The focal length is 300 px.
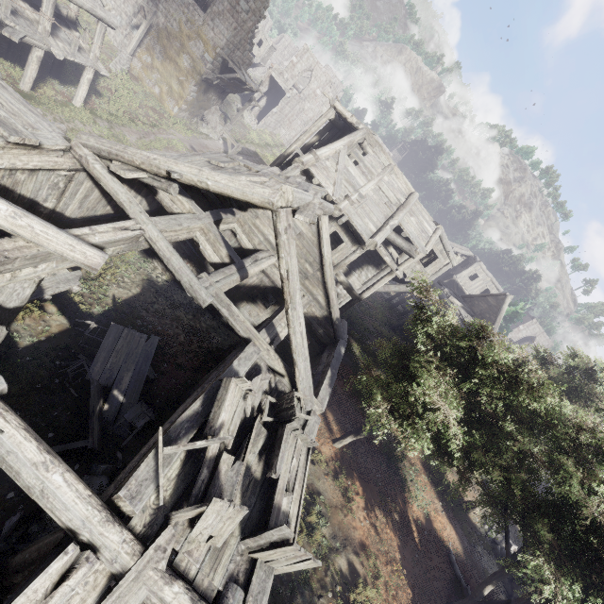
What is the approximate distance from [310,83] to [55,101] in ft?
120

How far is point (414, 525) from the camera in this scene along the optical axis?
1189cm

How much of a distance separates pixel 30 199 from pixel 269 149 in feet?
121

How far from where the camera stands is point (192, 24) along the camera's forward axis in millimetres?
22391

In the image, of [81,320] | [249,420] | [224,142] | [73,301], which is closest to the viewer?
[249,420]

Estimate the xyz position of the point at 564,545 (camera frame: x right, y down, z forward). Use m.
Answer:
(7.25, 6.70, 8.33)

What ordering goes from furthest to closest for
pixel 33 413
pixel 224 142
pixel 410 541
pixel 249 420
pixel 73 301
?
1. pixel 224 142
2. pixel 410 541
3. pixel 73 301
4. pixel 33 413
5. pixel 249 420

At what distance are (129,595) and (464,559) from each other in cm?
1435

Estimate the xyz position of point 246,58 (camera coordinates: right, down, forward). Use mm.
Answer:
(-4836, -21286, 26453)

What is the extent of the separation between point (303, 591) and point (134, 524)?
6.29 metres

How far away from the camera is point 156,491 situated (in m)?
4.42

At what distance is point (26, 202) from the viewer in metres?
7.55

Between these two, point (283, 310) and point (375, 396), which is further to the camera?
point (283, 310)

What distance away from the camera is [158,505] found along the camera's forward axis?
171 inches

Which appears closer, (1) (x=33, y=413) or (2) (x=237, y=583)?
(2) (x=237, y=583)

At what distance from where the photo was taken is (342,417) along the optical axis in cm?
1421

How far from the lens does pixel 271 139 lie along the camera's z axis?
43.5 metres

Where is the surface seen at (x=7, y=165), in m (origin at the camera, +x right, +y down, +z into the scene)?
(-6.00, -2.78, 6.15)

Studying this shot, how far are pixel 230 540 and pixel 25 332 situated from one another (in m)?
8.02

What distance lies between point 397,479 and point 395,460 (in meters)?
1.03

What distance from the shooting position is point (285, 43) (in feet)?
250

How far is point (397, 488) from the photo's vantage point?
41.3 ft

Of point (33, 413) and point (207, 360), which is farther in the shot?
point (207, 360)
